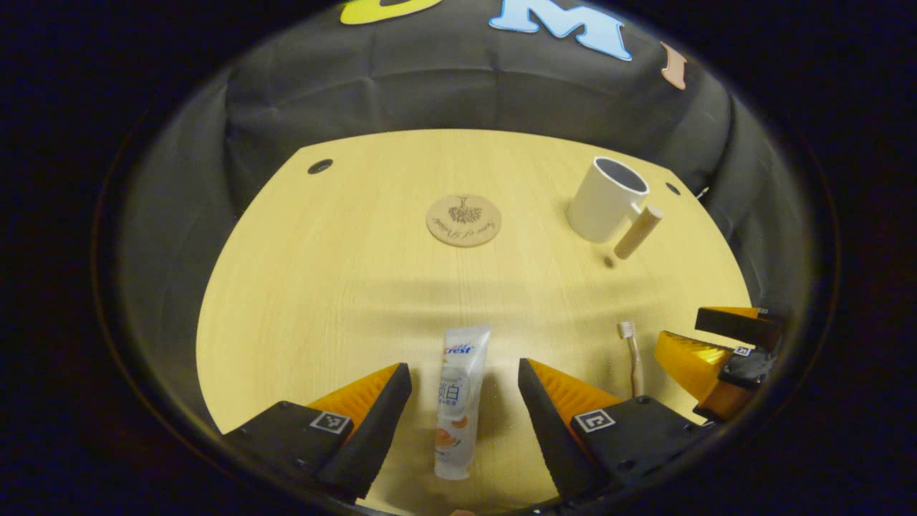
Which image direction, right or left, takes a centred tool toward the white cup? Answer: Right.
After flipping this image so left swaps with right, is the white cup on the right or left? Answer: Left.
